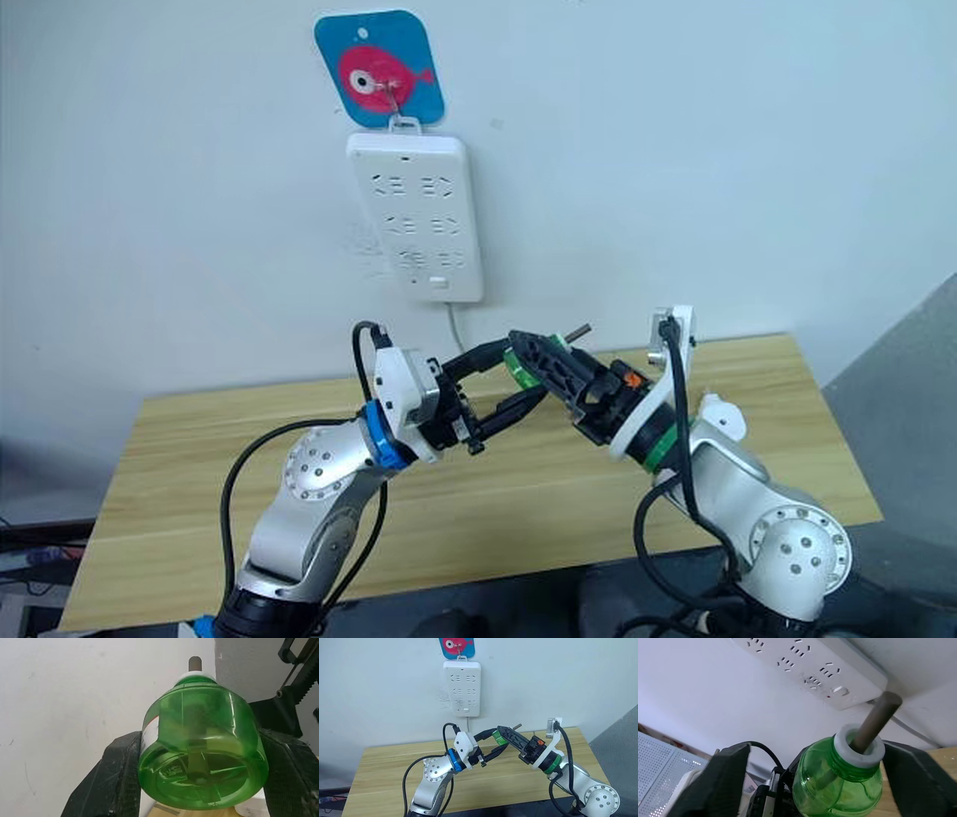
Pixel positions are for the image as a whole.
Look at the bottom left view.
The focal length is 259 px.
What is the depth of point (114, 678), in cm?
31.9
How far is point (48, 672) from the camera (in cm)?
23.4
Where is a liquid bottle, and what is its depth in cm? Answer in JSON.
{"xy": [199, 750], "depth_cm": 7.3}
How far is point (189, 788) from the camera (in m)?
0.087
